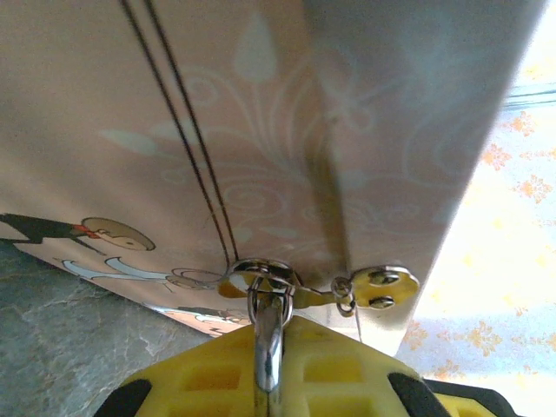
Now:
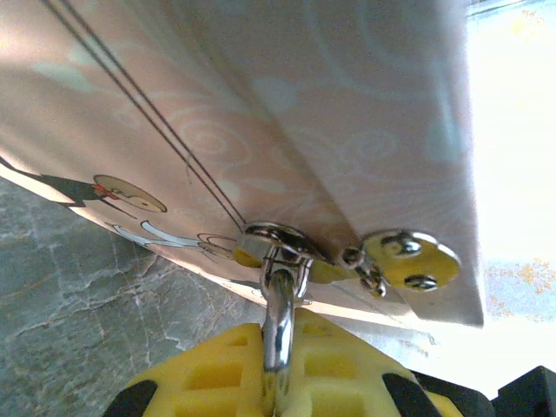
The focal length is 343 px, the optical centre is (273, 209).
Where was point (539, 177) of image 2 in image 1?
hidden
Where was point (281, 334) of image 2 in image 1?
moved
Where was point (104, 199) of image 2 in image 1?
moved
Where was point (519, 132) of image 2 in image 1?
hidden
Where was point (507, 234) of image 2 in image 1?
hidden
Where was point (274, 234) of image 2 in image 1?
moved
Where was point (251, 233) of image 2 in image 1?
moved
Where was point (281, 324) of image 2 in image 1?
moved
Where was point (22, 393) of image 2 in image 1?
[40, 360]
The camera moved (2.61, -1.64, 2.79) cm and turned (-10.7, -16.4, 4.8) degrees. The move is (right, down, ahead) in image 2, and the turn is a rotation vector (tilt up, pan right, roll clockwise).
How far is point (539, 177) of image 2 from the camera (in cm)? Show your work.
Same point in image 1: hidden, so can't triangulate
Depth ≈ 55.8 cm
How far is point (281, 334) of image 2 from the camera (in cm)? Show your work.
Same point in image 1: it moved, so can't triangulate
Depth ≈ 6.1 cm
